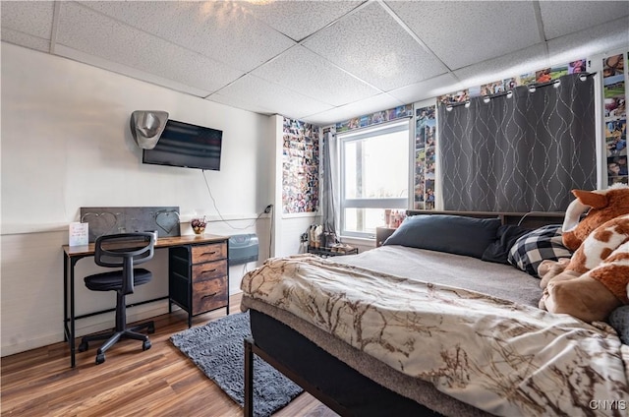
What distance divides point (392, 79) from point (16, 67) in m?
3.02

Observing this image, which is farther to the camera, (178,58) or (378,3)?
(178,58)

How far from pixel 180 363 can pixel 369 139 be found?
331 cm

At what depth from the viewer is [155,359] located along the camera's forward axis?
195 centimetres

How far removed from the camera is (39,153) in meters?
2.12

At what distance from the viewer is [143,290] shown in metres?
2.64

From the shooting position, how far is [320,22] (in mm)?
1727

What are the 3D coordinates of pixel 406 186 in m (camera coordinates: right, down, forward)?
(1.15, -0.28, 3.37)

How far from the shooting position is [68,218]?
2242mm

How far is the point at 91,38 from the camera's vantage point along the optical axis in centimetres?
190

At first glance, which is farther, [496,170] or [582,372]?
[496,170]

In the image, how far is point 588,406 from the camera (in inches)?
18.9

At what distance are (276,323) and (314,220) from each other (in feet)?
9.90

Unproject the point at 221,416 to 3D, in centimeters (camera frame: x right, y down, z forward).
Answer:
(-50, 111, 144)

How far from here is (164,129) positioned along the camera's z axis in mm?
2633

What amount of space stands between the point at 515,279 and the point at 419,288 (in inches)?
33.7

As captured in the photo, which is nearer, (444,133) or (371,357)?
(371,357)

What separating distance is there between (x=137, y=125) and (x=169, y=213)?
89cm

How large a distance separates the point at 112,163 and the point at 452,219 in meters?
3.10

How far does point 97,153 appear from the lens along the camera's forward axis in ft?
7.80

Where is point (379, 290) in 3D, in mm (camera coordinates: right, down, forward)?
(238, 299, 975)

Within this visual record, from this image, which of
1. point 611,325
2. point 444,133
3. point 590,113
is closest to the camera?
point 611,325

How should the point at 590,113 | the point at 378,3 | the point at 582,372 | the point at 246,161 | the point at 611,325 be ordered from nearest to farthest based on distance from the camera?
the point at 582,372, the point at 611,325, the point at 378,3, the point at 590,113, the point at 246,161
